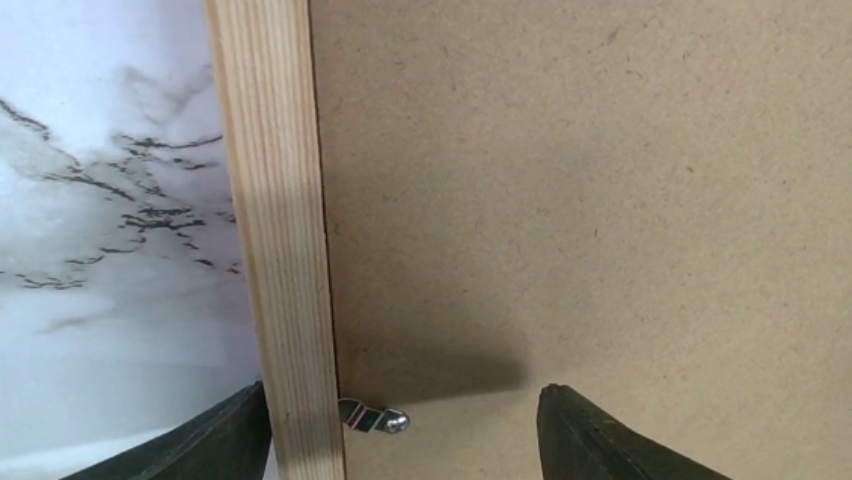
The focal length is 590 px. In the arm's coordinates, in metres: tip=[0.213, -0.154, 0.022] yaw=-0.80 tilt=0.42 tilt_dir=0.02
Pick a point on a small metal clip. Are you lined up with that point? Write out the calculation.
Small metal clip: pixel (361, 417)
Spot straight below the gripper: (402, 385)
Error right in the picture ~ -0.012 m
Error up in the picture ~ -0.007 m
Picture right, in the arm's axes = (cos(yaw), sin(yaw)) = (cos(-0.80), sin(-0.80)) = (0.697, -0.717)
Picture up, in the arm's axes = (-sin(yaw), cos(yaw)) = (0.717, 0.697)
Move = error right * picture right + error up * picture up = -0.012 * (0.697, -0.717) + (-0.007) * (0.717, 0.697) = (-0.013, 0.004) m
Target = tip + move = (0.213, -0.154) + (-0.013, 0.004) = (0.200, -0.150) m
Length of the move = sqrt((-0.013)**2 + 0.004**2) = 0.014 m
Lined up (within 0.02 m)? 0.014 < 0.02, so yes
